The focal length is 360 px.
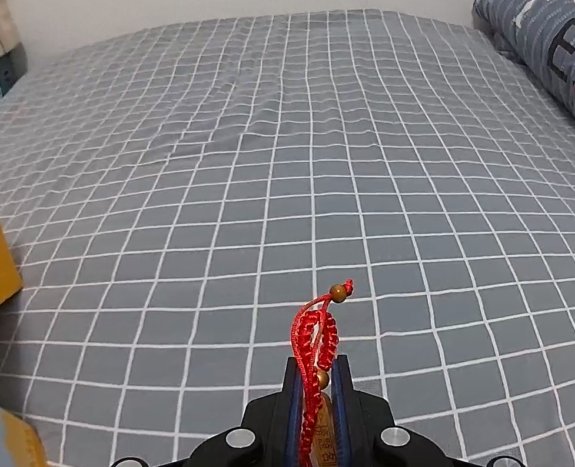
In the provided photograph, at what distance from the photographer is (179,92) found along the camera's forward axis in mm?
657

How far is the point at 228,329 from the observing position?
0.922 feet

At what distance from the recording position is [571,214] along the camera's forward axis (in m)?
0.37

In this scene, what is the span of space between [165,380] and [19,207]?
0.41 metres

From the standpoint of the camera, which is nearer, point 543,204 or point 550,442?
point 550,442

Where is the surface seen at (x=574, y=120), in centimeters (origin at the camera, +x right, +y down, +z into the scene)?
(61.8, -27.9, 58.6)

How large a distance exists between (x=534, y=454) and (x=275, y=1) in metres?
1.08

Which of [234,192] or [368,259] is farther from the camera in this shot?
[234,192]

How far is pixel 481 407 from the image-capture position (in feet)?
0.70

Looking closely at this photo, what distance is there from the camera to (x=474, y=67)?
27.46 inches

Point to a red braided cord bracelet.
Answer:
[315, 334]

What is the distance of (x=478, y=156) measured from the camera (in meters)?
0.47

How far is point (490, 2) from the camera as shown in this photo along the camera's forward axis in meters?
0.73

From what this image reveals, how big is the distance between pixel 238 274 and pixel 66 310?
0.18 metres

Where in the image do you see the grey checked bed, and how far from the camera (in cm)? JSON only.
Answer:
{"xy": [318, 163], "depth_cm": 45.4}

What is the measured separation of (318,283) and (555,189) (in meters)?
0.39

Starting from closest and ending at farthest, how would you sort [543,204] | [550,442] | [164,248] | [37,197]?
[550,442] < [164,248] < [543,204] < [37,197]

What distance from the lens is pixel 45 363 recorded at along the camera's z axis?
256 mm

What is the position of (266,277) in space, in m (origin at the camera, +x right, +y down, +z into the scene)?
(-0.018, 0.039, 0.319)
